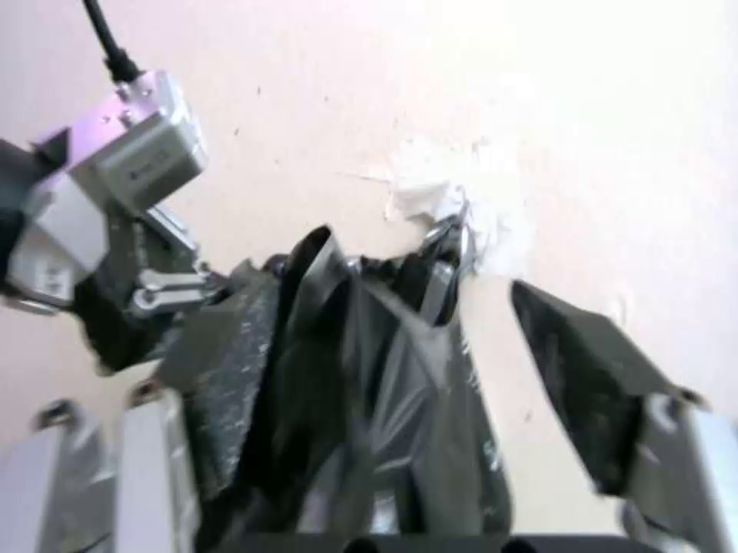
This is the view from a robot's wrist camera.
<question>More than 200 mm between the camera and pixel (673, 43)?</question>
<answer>Yes</answer>
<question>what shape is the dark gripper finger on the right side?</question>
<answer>It's a wedge that tapers to a narrow tip.</answer>
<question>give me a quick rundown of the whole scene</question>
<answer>A shiny black plastic bag sits in the lower middle on a pale surface with small dark specks, with some torn white material just above it. Another robot arm with a silver housing and a black cable comes in from the left by the bag. This camera's own gripper fingers show at the lower left and right.</answer>
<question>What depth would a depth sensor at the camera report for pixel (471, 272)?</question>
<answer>370 mm</answer>
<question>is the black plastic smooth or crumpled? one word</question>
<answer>Crumpled</answer>
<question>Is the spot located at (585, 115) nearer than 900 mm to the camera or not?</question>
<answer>Yes</answer>
